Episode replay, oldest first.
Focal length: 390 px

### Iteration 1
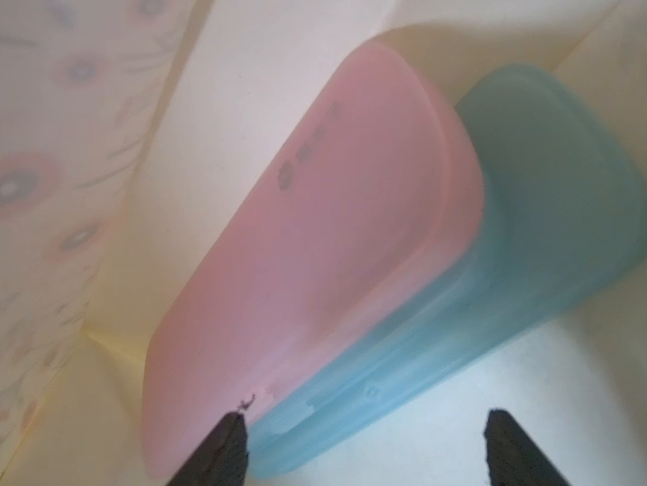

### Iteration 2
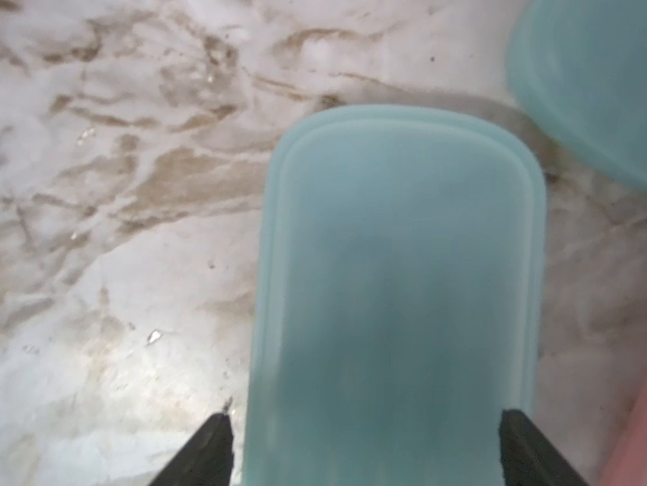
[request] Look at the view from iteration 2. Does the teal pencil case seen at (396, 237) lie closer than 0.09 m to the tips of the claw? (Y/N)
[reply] Y.
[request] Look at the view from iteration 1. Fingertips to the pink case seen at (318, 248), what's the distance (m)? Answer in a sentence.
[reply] The gap between the jaw tips and the pink case seen at (318, 248) is about 0.050 m.
